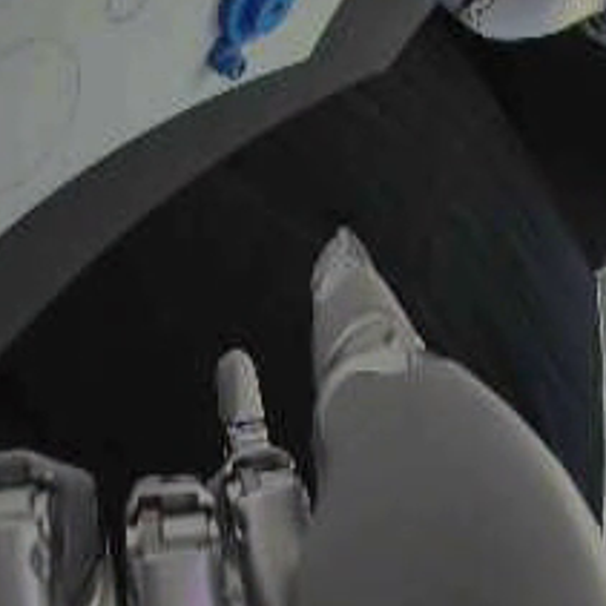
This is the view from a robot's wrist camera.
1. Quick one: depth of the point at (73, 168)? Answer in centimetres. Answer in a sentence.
The point at (73, 168) lies at roughly 20.0 cm from the camera.
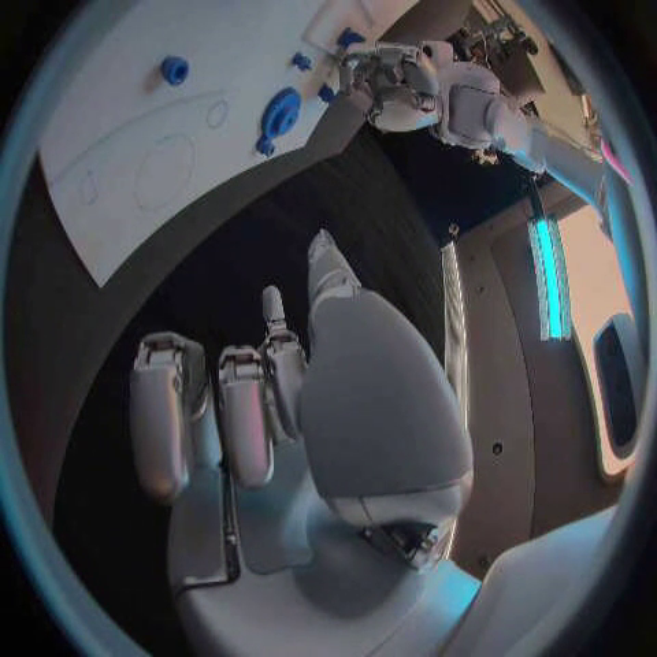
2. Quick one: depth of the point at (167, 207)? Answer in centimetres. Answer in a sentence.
The point at (167, 207) lies at roughly 13.1 cm from the camera.
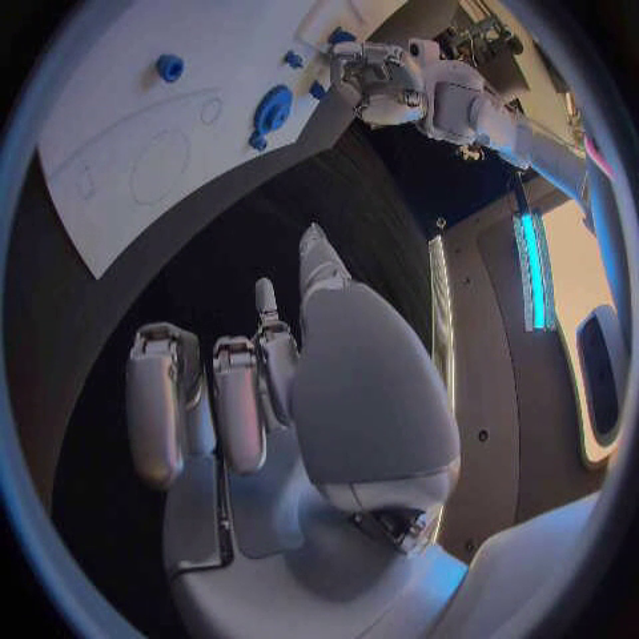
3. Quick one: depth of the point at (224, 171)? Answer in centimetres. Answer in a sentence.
The point at (224, 171) lies at roughly 19.5 cm from the camera.
